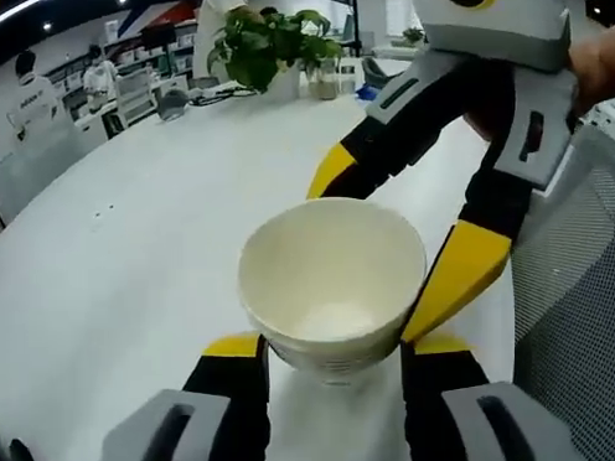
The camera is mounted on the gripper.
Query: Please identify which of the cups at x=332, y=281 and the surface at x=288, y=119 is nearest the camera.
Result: the cups at x=332, y=281
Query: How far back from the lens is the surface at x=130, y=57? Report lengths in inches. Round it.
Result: around 126 inches
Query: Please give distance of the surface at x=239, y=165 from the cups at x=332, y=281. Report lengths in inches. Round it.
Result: around 15 inches
